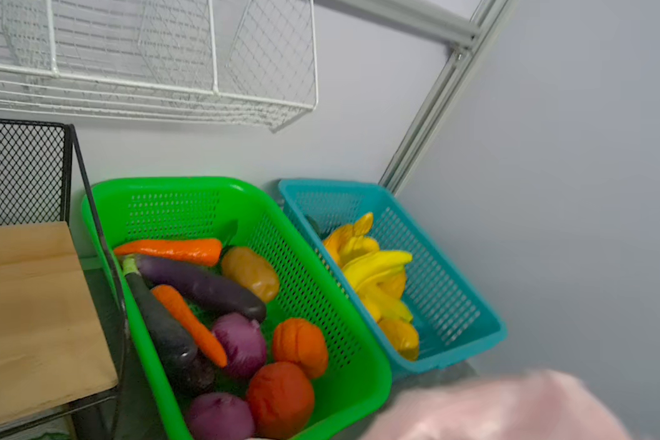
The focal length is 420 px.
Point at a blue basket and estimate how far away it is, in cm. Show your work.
Location: (456, 322)
Endpoints: (333, 180), (460, 361)
Size in pixels = √((460 - 333)² + (361 - 180)²) = 221 px
True size ≈ 35.3 cm
Distance = focal length · true size / size in pixels = 420 · 35.3 / 221 = 67.1 cm
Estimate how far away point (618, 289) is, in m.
0.616
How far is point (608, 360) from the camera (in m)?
0.628
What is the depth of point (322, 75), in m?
0.613
